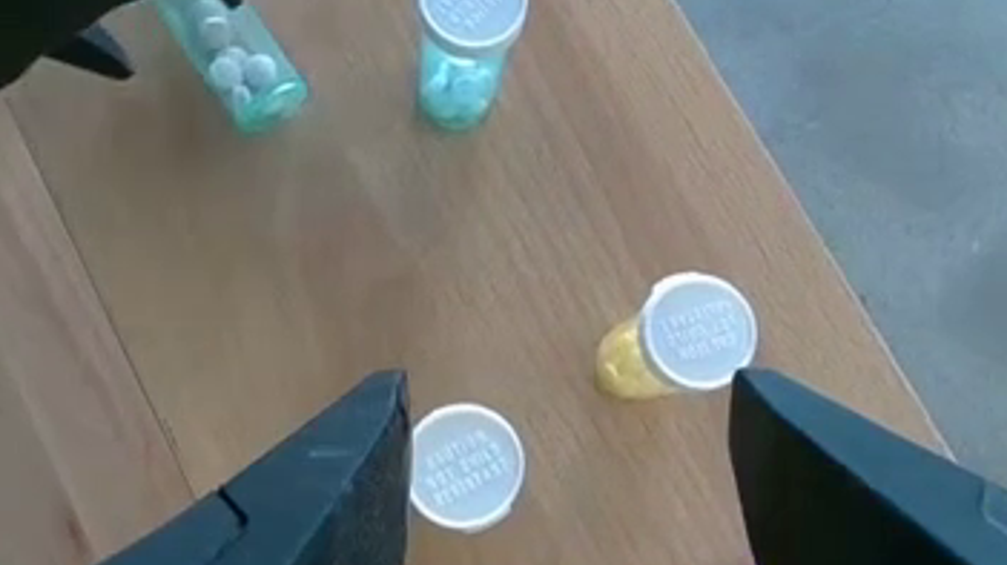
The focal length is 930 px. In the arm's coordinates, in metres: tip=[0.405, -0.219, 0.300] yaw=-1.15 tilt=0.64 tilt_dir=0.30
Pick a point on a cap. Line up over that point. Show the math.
Cap: pixel (463, 443)
Going straight down, the gripper lands at: (508, 452)
Gap right in the image ≈ -0.010 m
Gap up in the image ≈ 0.002 m
Image right, in the arm's axes = (cos(yaw), sin(yaw)) = (cos(-1.15), sin(-1.15)) = (0.408, -0.913)
Image up, in the arm's axes = (-sin(yaw), cos(yaw)) = (0.913, 0.408)
Move = gap right × image right + gap up × image up = -0.010 × (0.408, -0.913) + 0.002 × (0.913, 0.408) = (-0.002, 0.010) m
Target = tip + move = (0.405, -0.219) + (-0.002, 0.010) = (0.403, -0.209) m
Length of the move = √((-0.002)² + 0.010²) = 0.010 m
Lined up to begin with (within 0.02 m)? 0.010 < 0.02, so yes
